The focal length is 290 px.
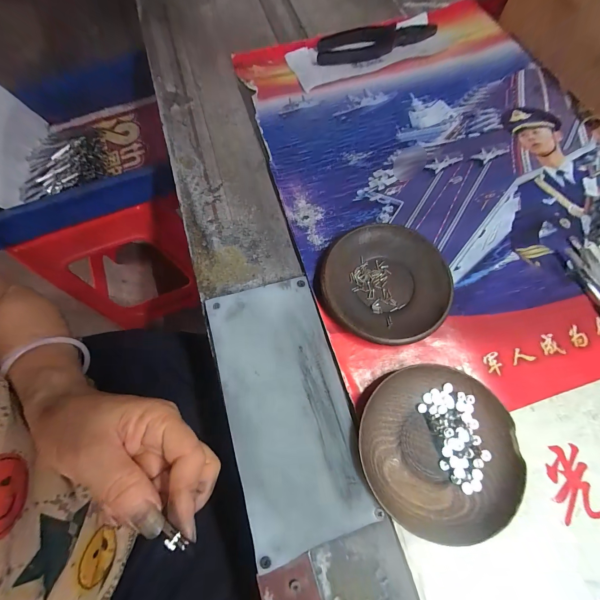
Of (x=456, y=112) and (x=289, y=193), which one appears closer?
(x=289, y=193)

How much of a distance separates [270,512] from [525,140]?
0.448 meters

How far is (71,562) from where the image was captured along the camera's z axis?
8.91 inches

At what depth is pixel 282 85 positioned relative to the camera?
35.8cm

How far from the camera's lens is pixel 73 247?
540 millimetres

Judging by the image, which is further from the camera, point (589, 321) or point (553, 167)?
point (553, 167)

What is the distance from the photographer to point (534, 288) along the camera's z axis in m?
0.267

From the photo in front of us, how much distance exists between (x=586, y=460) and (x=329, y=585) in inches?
8.40

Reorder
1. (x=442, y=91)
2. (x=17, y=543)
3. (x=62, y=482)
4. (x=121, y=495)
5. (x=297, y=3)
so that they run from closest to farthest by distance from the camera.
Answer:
(x=121, y=495) < (x=17, y=543) < (x=62, y=482) < (x=442, y=91) < (x=297, y=3)

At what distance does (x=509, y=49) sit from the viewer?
36.3 centimetres

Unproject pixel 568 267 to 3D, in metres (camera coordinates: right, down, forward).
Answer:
(0.256, -0.031, 0.272)

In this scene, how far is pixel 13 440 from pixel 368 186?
36.5 cm

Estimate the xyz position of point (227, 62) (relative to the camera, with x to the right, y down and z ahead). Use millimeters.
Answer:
(-95, -312, 376)

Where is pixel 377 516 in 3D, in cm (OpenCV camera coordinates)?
(5.4, 15.2, 20.1)

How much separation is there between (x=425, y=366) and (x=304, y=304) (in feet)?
0.366

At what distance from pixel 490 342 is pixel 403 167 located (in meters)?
0.200

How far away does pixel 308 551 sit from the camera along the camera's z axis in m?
0.198

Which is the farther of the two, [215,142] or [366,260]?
[215,142]

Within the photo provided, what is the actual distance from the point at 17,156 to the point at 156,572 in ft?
2.206

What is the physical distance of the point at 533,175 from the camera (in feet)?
1.002

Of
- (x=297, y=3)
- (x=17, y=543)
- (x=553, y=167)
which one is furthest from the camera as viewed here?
(x=297, y=3)

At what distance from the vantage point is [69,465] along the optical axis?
16.3 centimetres

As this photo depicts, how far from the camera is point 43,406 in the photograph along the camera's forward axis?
0.638 ft
